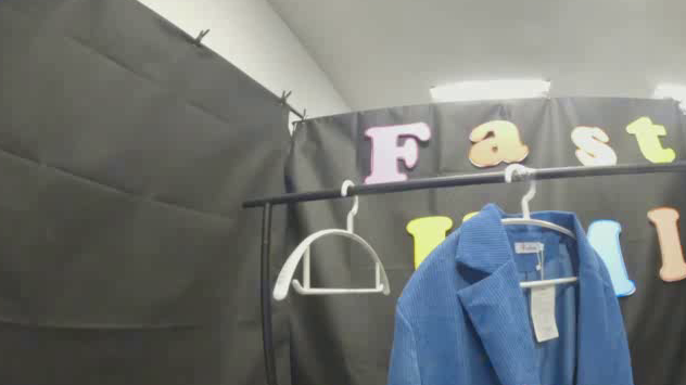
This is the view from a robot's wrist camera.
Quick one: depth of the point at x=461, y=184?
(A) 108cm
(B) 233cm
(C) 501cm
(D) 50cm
D
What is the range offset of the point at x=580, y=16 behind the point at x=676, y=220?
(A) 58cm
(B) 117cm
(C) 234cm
B
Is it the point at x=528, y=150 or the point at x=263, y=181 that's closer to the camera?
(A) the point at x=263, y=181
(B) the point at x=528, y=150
B
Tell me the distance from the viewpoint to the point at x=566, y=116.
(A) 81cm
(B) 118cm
B
